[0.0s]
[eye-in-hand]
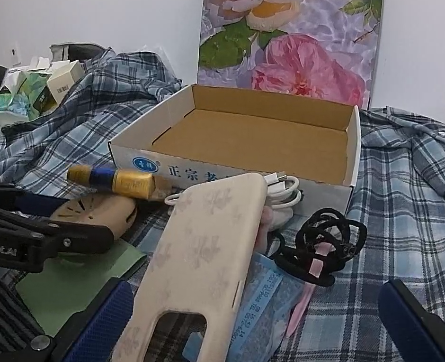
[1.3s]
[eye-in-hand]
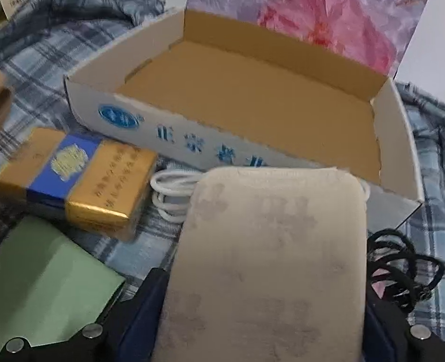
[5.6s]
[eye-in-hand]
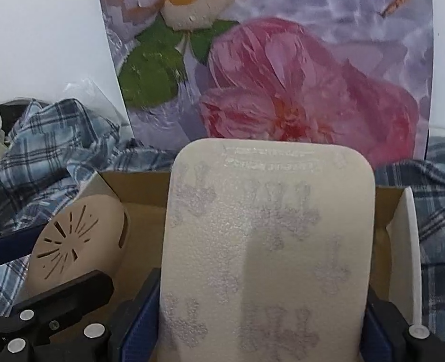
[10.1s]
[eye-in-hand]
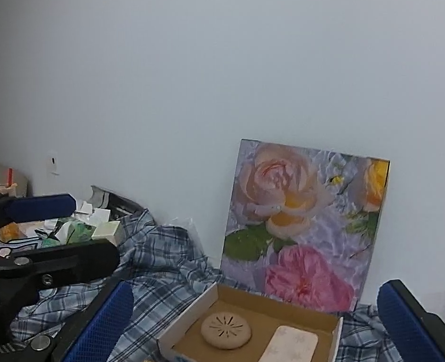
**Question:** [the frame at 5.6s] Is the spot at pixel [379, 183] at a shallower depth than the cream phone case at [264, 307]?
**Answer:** No

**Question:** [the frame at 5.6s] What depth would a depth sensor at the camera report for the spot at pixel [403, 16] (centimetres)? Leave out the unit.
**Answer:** 12.8

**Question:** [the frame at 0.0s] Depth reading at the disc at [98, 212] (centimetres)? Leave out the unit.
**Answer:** 20.0

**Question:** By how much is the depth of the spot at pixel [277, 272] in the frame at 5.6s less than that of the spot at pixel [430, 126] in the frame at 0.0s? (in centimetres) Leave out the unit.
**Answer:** 23.6

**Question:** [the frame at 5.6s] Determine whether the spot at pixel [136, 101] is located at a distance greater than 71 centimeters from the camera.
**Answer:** No

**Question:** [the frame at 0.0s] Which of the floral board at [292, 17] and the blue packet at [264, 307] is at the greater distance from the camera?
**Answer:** floral board

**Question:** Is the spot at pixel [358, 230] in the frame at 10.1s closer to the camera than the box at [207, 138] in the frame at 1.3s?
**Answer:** No

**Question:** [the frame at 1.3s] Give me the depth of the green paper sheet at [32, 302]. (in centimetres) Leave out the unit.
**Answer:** 9.9

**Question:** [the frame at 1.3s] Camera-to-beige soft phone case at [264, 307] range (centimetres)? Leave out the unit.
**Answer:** 8.2

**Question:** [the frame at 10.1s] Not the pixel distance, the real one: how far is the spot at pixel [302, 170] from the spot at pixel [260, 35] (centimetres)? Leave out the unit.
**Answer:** 29.4

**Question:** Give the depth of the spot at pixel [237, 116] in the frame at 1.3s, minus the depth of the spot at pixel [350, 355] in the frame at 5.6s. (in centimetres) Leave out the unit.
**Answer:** 14.9

